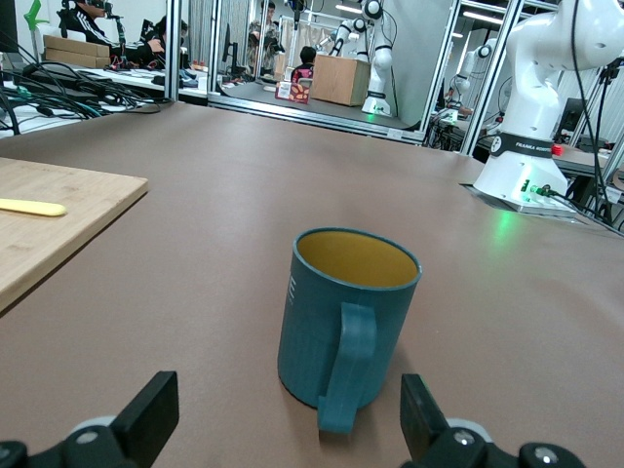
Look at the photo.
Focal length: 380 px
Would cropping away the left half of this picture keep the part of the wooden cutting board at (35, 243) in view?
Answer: no
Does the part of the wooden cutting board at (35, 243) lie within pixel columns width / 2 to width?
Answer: no
